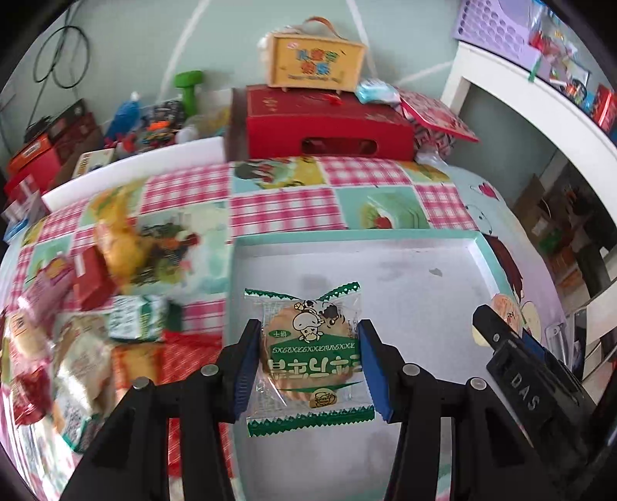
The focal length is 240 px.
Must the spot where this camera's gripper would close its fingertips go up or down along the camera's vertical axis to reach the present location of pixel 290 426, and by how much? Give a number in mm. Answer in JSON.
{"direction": "down", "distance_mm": 41}

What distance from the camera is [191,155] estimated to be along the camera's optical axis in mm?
292

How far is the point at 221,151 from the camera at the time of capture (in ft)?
1.004

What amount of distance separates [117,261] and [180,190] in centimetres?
12.9

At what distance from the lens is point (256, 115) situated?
0.330 meters

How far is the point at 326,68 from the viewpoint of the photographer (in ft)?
1.248

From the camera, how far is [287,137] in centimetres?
35.9

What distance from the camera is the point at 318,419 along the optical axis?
0.097 metres

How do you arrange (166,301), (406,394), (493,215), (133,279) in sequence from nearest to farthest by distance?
(406,394) → (166,301) → (133,279) → (493,215)

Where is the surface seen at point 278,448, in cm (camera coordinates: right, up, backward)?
(-2.2, -13.9, -14.0)

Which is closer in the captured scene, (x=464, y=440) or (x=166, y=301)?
(x=464, y=440)

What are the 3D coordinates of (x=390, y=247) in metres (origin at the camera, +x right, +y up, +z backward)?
(0.090, 0.019, -0.246)

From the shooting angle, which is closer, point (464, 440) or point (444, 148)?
point (464, 440)

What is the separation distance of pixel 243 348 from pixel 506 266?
1.157ft

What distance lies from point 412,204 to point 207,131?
1.270 feet

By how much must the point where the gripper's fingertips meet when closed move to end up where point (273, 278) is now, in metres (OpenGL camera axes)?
(-0.031, 0.022, -0.087)

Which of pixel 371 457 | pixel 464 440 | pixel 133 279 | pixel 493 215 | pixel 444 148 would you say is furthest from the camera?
pixel 444 148

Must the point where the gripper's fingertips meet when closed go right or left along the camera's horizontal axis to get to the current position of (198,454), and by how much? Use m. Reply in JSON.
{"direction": "left", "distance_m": 0.027}

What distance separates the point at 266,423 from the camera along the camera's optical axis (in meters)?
0.092

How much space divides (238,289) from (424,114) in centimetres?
49.9

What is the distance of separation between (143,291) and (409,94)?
66.1 cm

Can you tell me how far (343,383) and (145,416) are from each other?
0.285 ft

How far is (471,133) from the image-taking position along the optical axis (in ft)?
1.354

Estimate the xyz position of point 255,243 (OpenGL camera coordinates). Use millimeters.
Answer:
(-48, 20, -216)

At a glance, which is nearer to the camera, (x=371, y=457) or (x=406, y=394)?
(x=406, y=394)

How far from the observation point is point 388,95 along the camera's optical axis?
39.8 cm

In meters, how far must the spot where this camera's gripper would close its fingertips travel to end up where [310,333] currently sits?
0.023
